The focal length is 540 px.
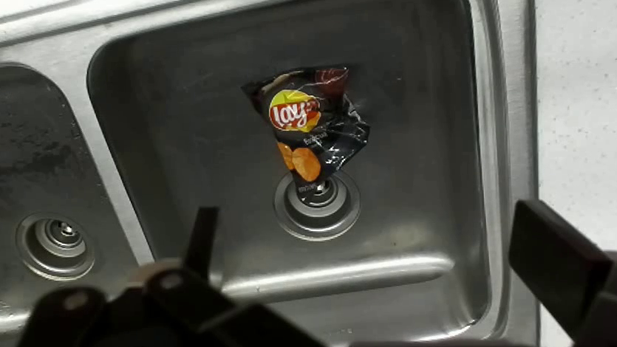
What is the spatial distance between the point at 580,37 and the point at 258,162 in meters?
0.37

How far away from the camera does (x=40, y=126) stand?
65.2cm

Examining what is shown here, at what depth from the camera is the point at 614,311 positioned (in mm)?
97

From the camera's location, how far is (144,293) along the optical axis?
11.2 centimetres

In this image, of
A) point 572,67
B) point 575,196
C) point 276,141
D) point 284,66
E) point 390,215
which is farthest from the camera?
point 390,215

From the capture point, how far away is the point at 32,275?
0.77 metres

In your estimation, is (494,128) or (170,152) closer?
(494,128)

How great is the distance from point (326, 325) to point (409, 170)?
232 millimetres

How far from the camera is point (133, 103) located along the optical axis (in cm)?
59.6

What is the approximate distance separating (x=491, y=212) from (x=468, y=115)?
10.5 cm

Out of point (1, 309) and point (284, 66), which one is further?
point (1, 309)

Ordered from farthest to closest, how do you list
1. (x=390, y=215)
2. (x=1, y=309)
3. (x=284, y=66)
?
(x=1, y=309)
(x=390, y=215)
(x=284, y=66)

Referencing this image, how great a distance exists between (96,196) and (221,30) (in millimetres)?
292

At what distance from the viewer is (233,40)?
1.977 feet

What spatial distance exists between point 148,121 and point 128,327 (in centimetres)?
55.1

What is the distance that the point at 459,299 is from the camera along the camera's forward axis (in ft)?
2.27

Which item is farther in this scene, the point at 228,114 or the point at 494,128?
the point at 228,114

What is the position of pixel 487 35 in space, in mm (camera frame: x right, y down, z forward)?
(153, -120, 477)

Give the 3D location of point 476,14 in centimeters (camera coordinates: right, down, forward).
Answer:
(14.2, -13.6, 47.1)

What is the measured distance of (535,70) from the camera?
49.1 centimetres

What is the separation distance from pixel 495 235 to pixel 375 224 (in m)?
0.18

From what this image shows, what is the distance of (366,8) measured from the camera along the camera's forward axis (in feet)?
1.93

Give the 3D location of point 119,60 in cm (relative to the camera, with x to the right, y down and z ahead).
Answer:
(-20.1, -12.0, 55.7)
